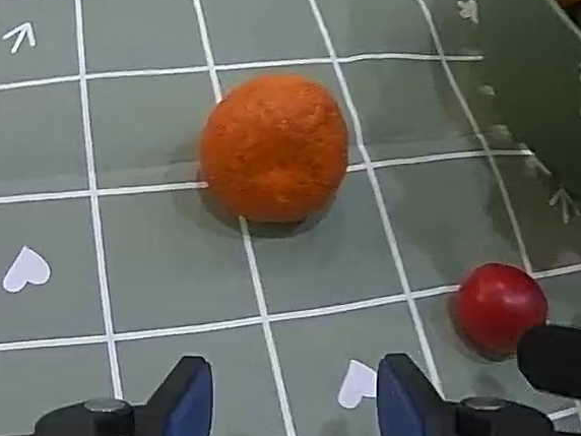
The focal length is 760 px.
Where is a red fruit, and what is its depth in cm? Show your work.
Pixel: (501, 304)
Endpoints: (466, 338), (529, 275)
Apparent size = √((529 - 466)² + (338 - 275)²) = 89 px
Real size ≈ 2.8 cm
Distance from the camera = focal length · real size / apparent size = 760 · 2.8 / 89 = 23.9 cm
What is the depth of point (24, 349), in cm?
21.1
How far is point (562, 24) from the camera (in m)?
0.206
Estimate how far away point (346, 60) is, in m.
0.292
